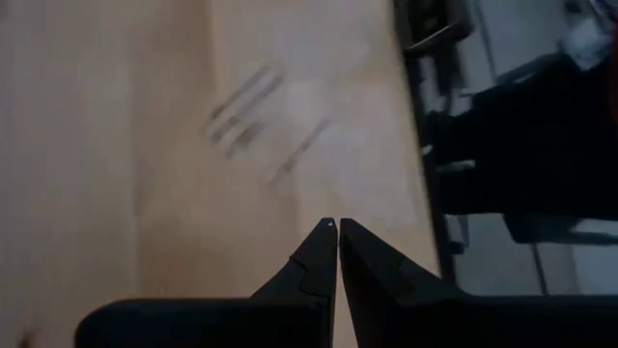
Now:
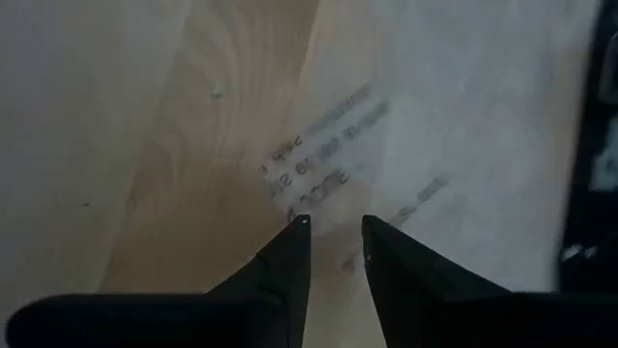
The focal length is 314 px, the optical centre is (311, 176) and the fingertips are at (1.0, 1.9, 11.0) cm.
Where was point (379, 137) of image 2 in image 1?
[282, 97]
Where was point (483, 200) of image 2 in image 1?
[355, 129]
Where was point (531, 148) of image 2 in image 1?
[376, 87]
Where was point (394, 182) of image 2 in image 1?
[297, 125]
